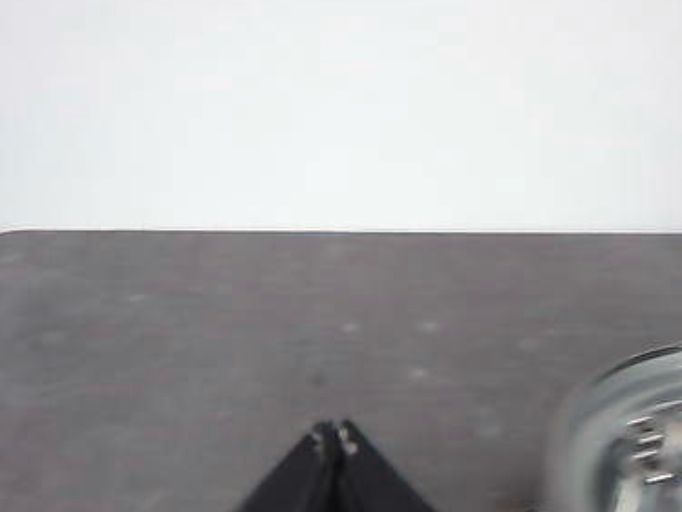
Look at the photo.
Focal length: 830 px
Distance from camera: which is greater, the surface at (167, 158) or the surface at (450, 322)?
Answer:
The surface at (167, 158)
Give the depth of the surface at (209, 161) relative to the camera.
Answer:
80.4 cm
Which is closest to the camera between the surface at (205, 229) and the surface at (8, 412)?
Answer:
The surface at (8, 412)
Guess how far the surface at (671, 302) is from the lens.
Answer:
71.2 cm
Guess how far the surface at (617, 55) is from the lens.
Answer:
78.7 cm
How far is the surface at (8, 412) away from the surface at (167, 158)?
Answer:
32.2 cm
